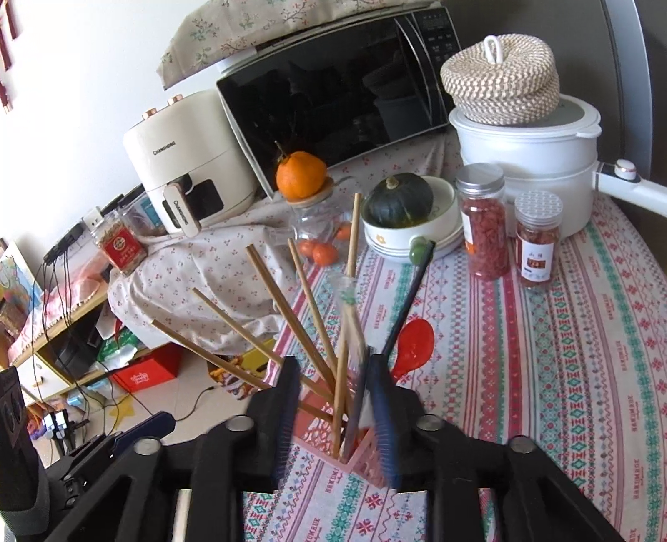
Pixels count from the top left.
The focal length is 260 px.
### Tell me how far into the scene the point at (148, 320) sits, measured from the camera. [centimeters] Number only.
63.2

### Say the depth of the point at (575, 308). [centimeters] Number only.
28.8

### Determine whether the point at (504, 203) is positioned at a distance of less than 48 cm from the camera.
Yep.

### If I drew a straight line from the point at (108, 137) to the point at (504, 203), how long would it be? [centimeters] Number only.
101.6

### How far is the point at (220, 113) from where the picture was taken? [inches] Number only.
21.7

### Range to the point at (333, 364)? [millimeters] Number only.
248

